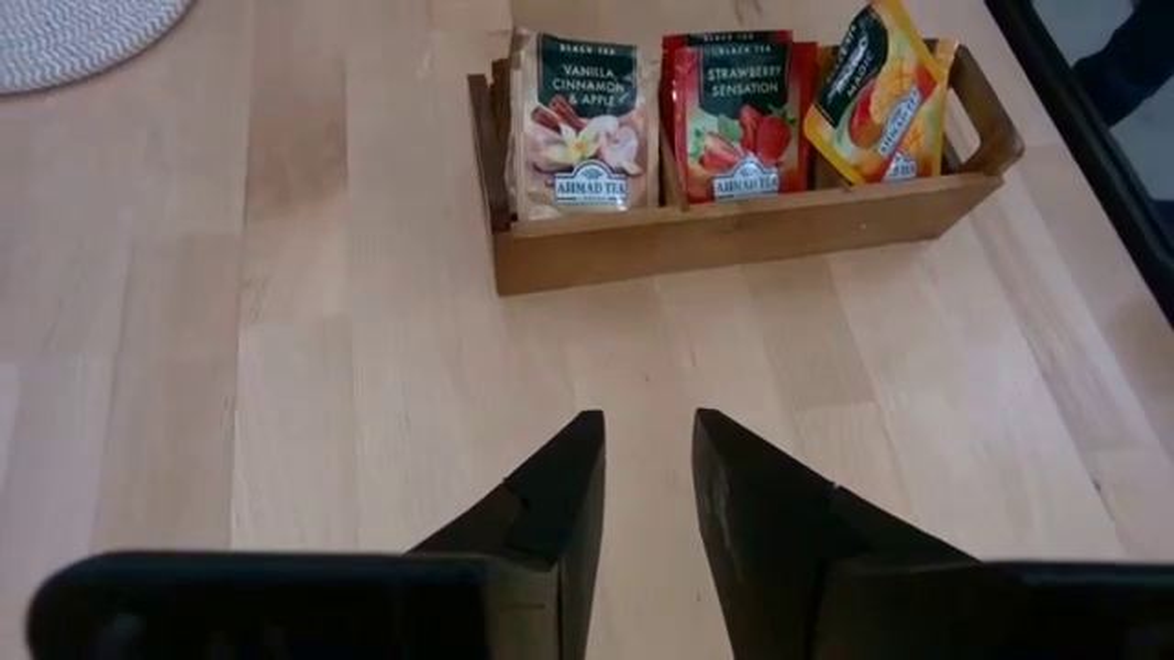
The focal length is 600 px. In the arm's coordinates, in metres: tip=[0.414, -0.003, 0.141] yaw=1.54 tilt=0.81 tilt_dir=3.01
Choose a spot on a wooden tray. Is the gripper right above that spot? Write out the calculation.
Wooden tray: pixel (736, 231)
Going straight down, the gripper lands at: (581, 540)
Error right in the picture ~ 0.067 m
Error up in the picture ~ 0.130 m
Picture right, in the arm's axes = (cos(yaw), sin(yaw)) = (cos(1.54), sin(1.54)) = (0.031, 1.000)
Picture up, in the arm's axes = (-sin(yaw), cos(yaw)) = (-1.000, 0.031)
Move = error right * picture right + error up * picture up = 0.067 * (0.031, 1.000) + 0.130 * (-1.000, 0.031) = (-0.128, 0.071) m
Goal = tip + move = (0.414, -0.003) + (-0.128, 0.071) = (0.286, 0.068) m
Length of the move = sqrt((-0.128)**2 + 0.071**2) = 0.146 m
Lined up (within 0.02 m)? 0.146 >= 0.02, so no
